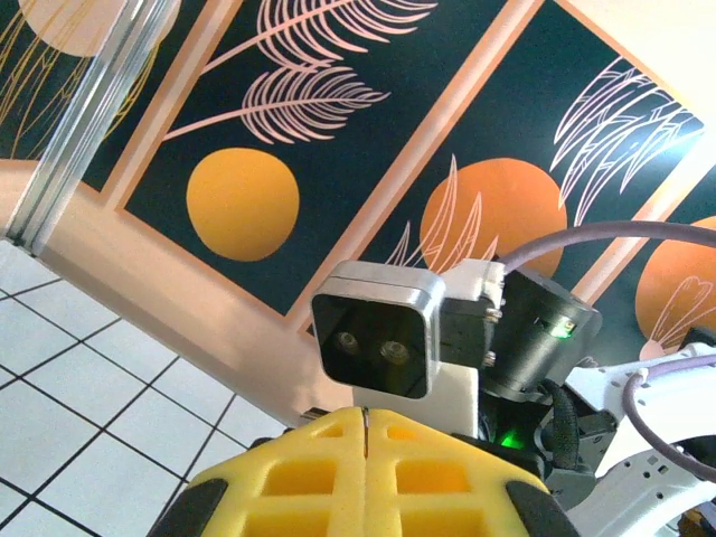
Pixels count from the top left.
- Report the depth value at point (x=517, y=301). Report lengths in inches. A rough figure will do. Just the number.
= 9
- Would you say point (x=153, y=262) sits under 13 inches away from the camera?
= No
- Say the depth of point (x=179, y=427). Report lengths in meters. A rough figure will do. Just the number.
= 0.53
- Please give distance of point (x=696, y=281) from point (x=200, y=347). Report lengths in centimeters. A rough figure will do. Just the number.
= 81
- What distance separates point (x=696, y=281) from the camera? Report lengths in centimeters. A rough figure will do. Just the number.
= 70
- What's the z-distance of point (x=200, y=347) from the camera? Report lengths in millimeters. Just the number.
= 747
